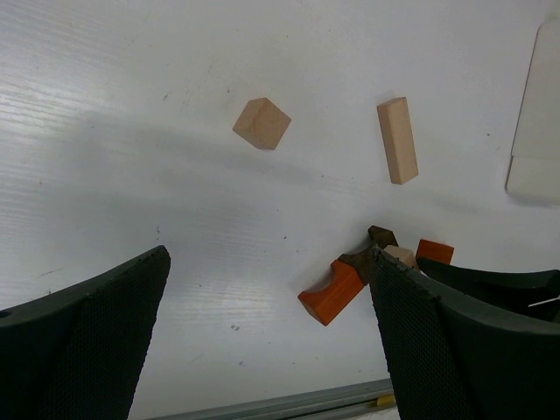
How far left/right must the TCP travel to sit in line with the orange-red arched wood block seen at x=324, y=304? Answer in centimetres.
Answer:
The side offset from the fingertips to the orange-red arched wood block seen at x=324, y=304 works out to 4.9cm to the right.
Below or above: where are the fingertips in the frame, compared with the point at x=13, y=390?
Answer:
In the frame, the fingertips are above the point at x=13, y=390.
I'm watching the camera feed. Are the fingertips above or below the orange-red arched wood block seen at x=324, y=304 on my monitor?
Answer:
The fingertips appear above the orange-red arched wood block seen at x=324, y=304 in the image.
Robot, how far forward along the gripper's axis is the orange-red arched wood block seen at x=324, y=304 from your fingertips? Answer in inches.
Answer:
Depth-wise, along the approach, the orange-red arched wood block seen at x=324, y=304 lies in front of the fingers by 2.5in.
